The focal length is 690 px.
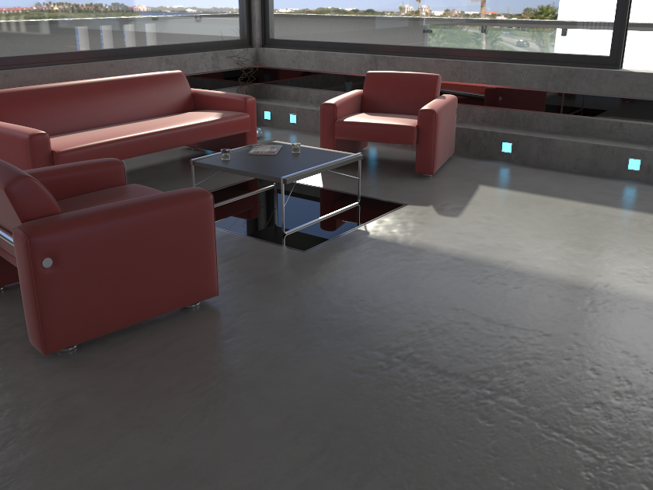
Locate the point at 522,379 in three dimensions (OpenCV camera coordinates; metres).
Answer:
(0.91, 0.62, 3.20)

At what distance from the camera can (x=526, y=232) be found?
5.15 meters

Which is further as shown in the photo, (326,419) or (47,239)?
(47,239)

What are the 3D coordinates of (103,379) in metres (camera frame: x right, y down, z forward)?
(-1.03, 0.62, 3.18)

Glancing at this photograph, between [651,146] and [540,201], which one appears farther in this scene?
[651,146]

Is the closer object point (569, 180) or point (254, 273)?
point (254, 273)

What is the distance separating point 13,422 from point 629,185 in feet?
18.3

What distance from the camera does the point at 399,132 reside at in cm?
646

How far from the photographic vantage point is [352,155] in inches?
220

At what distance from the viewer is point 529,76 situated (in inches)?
286

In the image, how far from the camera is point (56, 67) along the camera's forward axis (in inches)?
276

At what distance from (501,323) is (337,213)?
2136 millimetres

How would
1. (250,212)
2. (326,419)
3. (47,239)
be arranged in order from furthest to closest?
(250,212) > (47,239) > (326,419)

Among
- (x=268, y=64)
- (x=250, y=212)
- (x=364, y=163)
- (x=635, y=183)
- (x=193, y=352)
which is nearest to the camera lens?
(x=193, y=352)

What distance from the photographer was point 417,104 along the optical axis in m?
7.14

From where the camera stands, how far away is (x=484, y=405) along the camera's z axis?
2998 millimetres

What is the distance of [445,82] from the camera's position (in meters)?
7.85

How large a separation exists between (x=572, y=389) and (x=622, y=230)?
2.47 m

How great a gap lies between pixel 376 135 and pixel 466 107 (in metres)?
1.74

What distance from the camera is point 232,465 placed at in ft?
8.58

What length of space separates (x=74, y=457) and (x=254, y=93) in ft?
24.4

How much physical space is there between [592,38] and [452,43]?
5.10ft

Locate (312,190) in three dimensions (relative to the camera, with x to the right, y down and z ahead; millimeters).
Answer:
(-122, -486, 6191)
